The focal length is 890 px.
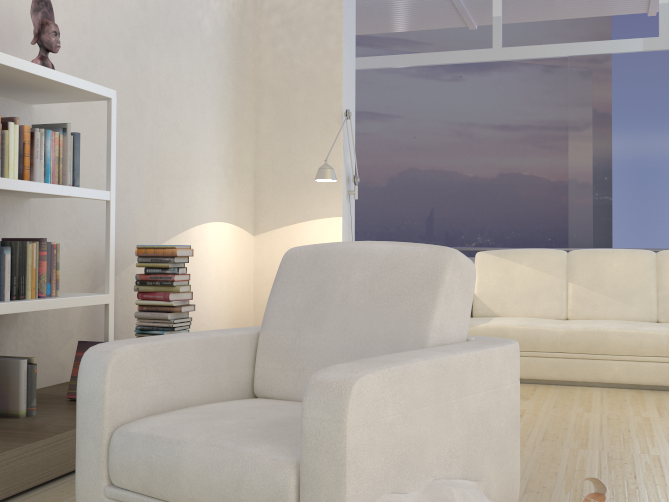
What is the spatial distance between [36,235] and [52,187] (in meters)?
0.73

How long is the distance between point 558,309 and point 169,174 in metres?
2.79

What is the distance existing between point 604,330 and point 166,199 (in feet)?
9.24

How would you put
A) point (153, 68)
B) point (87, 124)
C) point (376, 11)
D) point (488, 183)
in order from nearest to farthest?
point (87, 124), point (153, 68), point (376, 11), point (488, 183)

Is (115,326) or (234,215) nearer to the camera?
(115,326)

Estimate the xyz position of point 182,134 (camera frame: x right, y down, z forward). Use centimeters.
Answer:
(-98, -75, 564)

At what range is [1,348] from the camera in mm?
3945

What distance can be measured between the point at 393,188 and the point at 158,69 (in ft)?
28.9

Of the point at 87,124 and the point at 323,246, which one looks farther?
the point at 87,124

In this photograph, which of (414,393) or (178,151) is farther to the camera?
(178,151)

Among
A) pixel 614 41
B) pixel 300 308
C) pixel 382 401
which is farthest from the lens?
pixel 614 41

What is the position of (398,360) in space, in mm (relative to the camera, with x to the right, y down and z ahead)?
(147, 252, 2061)

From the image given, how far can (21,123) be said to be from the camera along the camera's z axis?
4.06 meters

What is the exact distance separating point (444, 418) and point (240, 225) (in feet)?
14.9

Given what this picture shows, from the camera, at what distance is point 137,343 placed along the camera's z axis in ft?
7.94

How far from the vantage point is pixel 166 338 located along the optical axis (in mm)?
2521

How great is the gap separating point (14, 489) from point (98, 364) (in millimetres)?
878

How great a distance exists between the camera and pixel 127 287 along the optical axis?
5.00 m

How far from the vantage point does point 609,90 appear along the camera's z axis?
8560mm

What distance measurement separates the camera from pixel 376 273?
2.58 m

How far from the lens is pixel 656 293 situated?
19.8 feet

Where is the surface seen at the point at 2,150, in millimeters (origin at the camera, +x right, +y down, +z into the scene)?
(-1276, -386, 3352)

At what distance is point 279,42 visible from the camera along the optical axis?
6769mm
